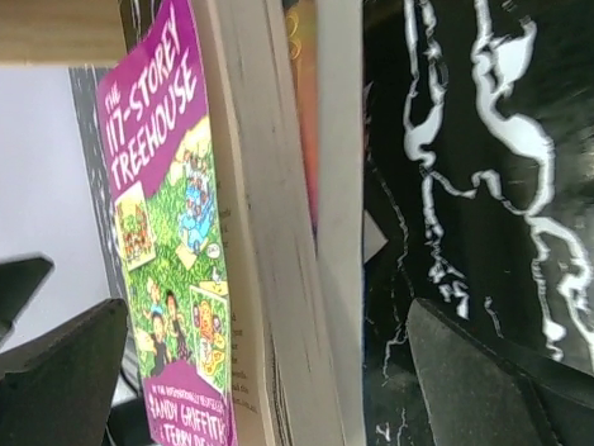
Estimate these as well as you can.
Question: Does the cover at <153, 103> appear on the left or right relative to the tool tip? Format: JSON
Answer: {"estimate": "left"}

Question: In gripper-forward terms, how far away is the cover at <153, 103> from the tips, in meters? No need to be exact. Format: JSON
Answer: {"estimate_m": 0.11}

